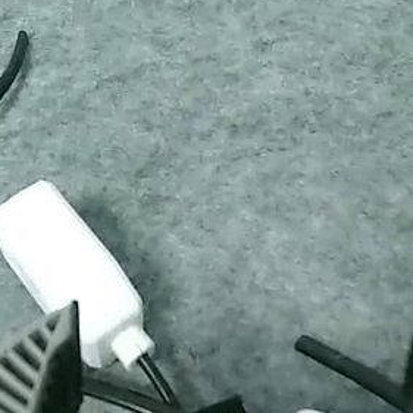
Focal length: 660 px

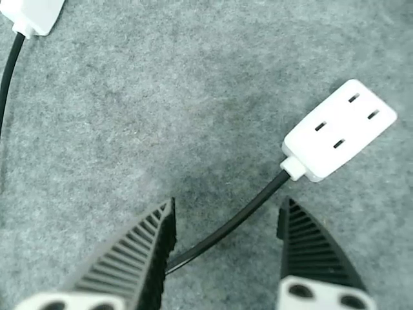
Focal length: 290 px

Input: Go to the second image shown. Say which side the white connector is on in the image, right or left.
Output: right
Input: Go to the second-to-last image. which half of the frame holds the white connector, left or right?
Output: left
